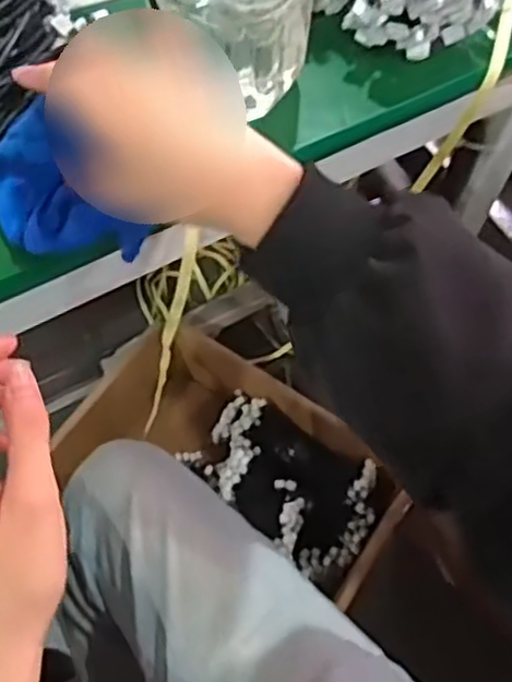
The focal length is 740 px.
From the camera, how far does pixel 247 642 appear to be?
51.7 centimetres

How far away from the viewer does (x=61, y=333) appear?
121.9 cm

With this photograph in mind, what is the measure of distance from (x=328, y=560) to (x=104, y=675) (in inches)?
17.74

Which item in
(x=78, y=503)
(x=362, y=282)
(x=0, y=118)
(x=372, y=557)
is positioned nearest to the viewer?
(x=362, y=282)

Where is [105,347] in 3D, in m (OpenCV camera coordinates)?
(-0.261, 0.009, 1.262)

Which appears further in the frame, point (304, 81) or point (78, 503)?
point (78, 503)

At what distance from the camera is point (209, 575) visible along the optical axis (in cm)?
54.5

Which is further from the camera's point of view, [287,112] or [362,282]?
[287,112]

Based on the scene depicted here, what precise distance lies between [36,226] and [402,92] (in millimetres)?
256

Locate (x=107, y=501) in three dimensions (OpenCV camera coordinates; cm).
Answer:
(-11.8, 12.6, 58.4)

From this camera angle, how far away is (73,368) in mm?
1235

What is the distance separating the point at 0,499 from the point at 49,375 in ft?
3.172

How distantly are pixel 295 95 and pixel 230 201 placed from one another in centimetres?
17.0

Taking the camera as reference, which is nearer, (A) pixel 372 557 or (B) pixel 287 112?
(B) pixel 287 112

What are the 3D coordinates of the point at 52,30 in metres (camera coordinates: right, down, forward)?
(-0.129, -0.197, 0.452)

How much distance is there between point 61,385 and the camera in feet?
4.023

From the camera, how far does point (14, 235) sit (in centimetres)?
40.1

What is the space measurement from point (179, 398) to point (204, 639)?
670 millimetres

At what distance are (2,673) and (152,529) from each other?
0.953 feet

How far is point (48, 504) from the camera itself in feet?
0.945

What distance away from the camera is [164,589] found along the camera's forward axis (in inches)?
21.79

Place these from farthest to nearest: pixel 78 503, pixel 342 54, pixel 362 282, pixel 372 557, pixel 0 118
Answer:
pixel 372 557, pixel 78 503, pixel 342 54, pixel 0 118, pixel 362 282

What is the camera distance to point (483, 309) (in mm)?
332
